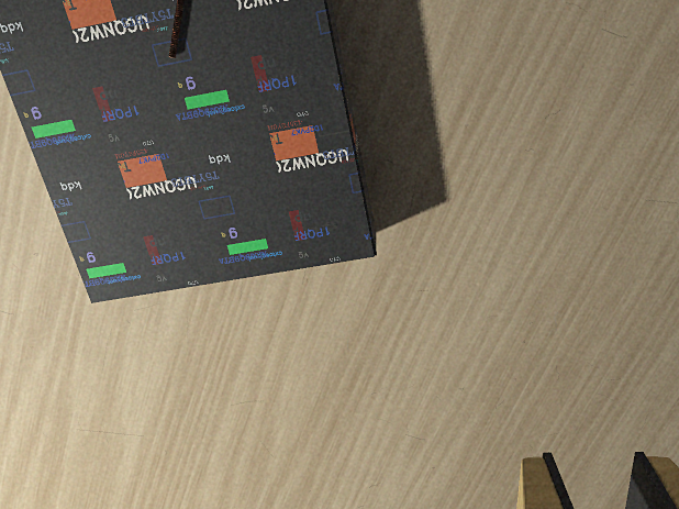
Query: Is my hand nearer to point (x=188, y=508) or to the bolt?
Result: Looks like the bolt.
Query: What advance is still needed to bring the fingertips level with the book? Round it.
Result: 18 centimetres along the approach axis.
Query: How far are the pincers' tips from point (x=580, y=388)? Round it.
Result: That's about 26 centimetres.
Query: How much further along its pointing direction must the tool tip go to reach the level of point (x=232, y=230)? Round it.
Result: 19 centimetres more.
Query: vertical gripper-frame offset to the book? Round it.
Result: Jog 2 centimetres up.
Query: Figure out whether the book lies left or right of the hand.
Result: Left for the book.
